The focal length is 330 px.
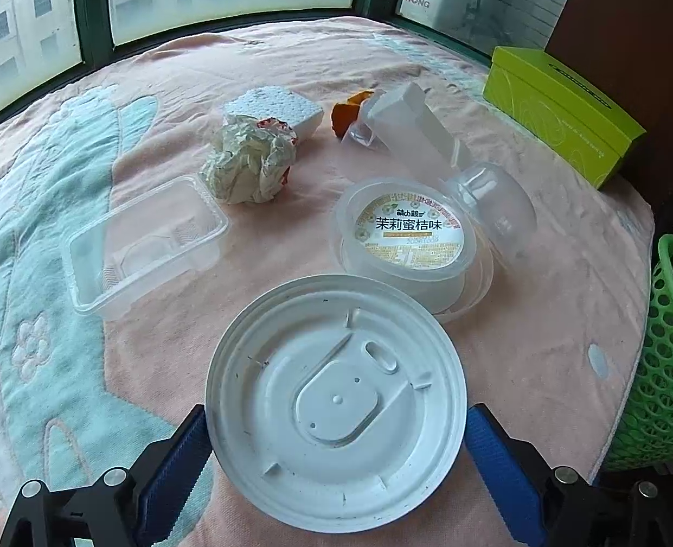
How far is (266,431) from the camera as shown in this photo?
0.107 meters

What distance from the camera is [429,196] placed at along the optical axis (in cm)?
17.3

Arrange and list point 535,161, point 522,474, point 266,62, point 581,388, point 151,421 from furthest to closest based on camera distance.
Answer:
point 266,62 → point 535,161 → point 581,388 → point 151,421 → point 522,474

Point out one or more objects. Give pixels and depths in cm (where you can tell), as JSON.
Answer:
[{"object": "white foam block", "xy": [276, 110], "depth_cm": 22.8}, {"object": "labelled jelly cup", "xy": [411, 233], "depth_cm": 16.7}, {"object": "clear tray", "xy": [142, 243]}, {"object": "green box", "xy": [561, 110], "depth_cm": 30.2}, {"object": "bed", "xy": [557, 337], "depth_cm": 17.3}, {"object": "white round plastic lid", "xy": [335, 401], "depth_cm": 11.4}]

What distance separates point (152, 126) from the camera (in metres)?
0.250

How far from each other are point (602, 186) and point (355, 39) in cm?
44.5

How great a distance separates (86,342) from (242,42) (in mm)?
487

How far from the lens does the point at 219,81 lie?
12.29 inches

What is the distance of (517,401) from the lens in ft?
0.478

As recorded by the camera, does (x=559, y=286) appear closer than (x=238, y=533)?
No

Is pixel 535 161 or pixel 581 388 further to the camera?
pixel 535 161

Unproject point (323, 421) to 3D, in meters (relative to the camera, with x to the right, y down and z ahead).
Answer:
(-0.005, 0.052, 0.110)

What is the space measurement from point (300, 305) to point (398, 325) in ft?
0.125

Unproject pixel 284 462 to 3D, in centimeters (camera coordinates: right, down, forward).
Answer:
(-1.8, 6.5, 10.1)

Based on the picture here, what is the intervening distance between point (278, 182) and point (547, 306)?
0.185 meters

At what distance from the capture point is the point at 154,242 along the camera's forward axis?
0.175 m

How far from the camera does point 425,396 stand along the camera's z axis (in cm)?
11.3

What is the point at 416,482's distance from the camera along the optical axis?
9.3 centimetres
